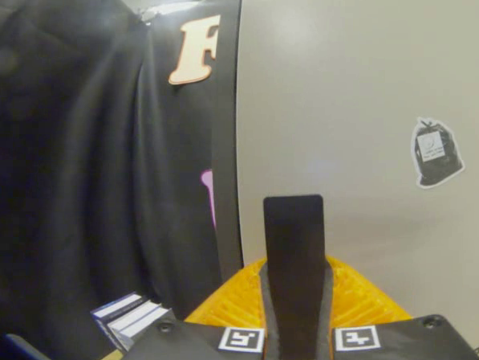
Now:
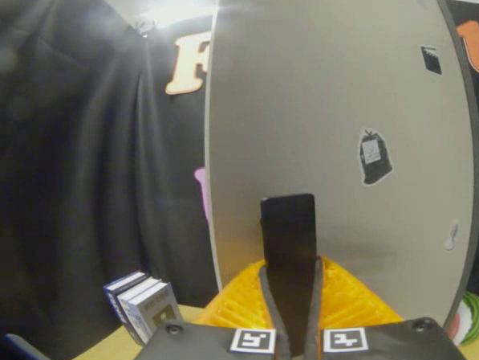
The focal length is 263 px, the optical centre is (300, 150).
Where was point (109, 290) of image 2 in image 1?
[98, 317]
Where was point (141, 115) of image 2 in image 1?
[141, 108]
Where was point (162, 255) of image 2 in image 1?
[164, 266]
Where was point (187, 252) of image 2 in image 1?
[192, 264]
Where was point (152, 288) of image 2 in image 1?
[148, 317]
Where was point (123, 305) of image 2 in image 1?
[116, 334]
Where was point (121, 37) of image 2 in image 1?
[121, 23]
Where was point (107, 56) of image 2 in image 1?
[103, 41]
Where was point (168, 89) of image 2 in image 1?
[172, 79]
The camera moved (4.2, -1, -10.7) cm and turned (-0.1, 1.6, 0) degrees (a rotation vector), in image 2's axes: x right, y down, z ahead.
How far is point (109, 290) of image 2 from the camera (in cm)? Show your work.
In image 1: (98, 317)
Lens distortion: too large to triangulate
Estimated depth ≈ 29.2 cm
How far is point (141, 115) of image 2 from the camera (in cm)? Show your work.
In image 1: (141, 108)
Lens distortion: too large to triangulate
Estimated depth ≈ 75.6 cm
